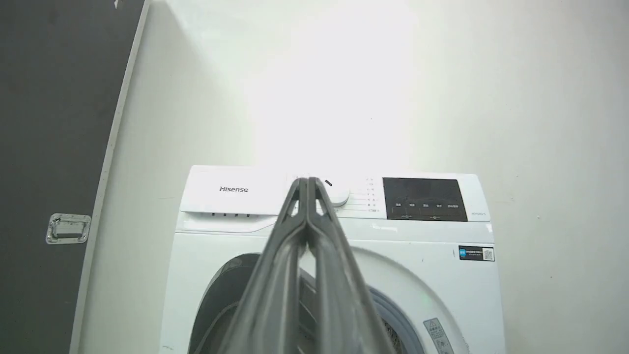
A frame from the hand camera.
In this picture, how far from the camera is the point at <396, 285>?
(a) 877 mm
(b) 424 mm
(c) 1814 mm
b
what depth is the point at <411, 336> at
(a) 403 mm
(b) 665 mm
a
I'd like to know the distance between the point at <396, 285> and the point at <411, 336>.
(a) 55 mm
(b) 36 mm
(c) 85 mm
c
